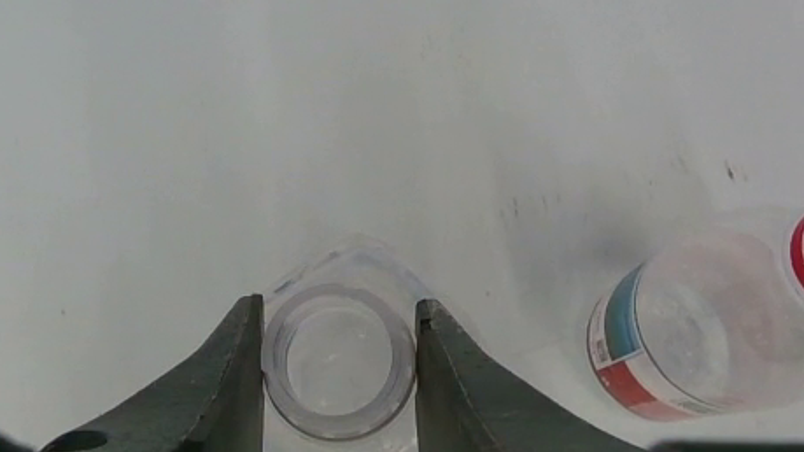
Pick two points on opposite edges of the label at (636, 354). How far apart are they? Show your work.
Actual size ~ 5.4 cm
Edge pixels: (606, 296), (671, 420)
Size in the image = sqrt((671 - 606)**2 + (420 - 296)**2) = 140 px
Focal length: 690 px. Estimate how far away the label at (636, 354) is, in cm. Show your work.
Distance = focal length * actual size / size in the image = 690 * 5.4 / 140 = 26.6 cm
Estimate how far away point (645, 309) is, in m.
0.231
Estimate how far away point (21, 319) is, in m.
0.347
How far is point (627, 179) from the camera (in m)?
0.338
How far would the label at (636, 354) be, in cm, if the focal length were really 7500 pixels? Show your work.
Distance = focal length * actual size / size in the image = 7500 * 5.4 / 140 = 289.3 cm
